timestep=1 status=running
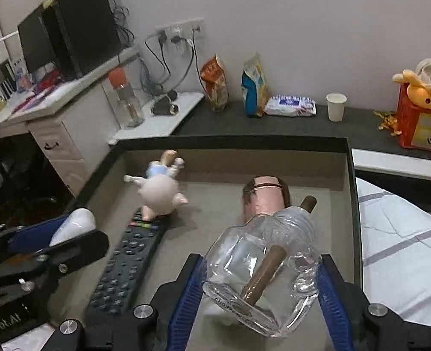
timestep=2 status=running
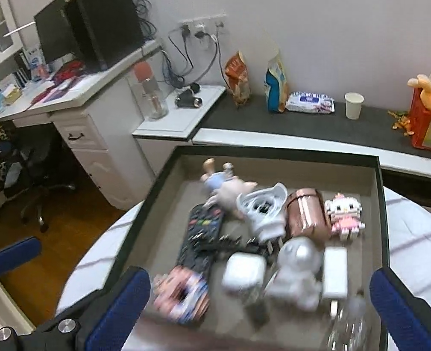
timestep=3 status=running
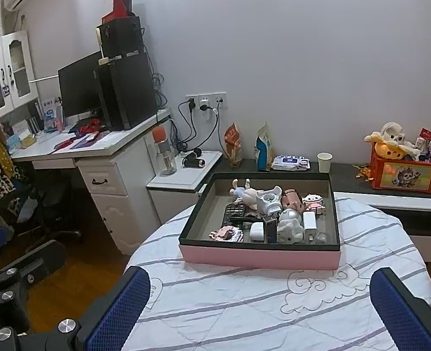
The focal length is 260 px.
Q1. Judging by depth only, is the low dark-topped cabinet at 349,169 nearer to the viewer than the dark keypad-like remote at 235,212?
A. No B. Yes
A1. A

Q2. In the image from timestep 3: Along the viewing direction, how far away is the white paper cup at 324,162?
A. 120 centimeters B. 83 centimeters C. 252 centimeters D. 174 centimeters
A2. A

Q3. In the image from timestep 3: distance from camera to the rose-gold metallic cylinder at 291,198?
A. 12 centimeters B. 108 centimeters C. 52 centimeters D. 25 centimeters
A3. C

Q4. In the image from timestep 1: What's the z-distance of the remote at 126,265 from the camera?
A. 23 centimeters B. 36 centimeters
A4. A

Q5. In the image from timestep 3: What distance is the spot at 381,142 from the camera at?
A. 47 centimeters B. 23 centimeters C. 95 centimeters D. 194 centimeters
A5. C

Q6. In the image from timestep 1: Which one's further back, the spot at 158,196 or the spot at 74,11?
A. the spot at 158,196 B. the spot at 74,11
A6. B

